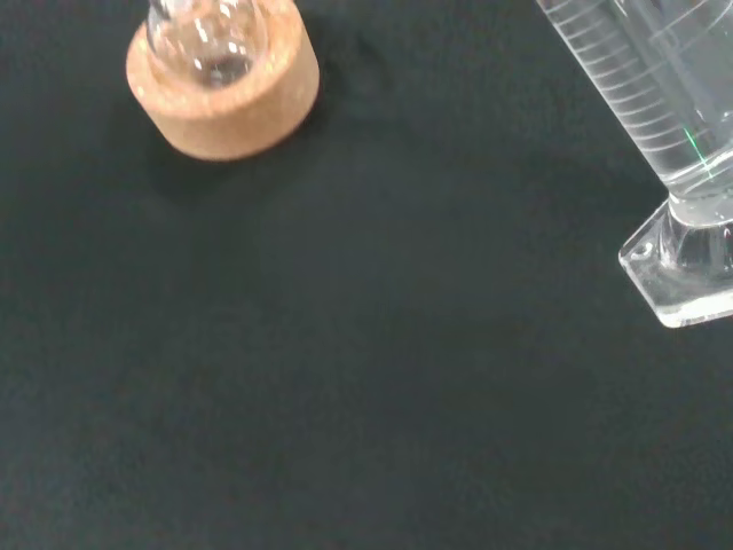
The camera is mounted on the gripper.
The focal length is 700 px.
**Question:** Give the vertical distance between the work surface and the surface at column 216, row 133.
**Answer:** approximately 1.9 cm

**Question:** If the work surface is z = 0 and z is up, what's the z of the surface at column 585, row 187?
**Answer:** approximately 0.0 cm

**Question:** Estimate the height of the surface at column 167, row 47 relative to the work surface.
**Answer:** approximately 3.7 cm

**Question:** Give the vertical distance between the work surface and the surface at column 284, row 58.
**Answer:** approximately 2.8 cm

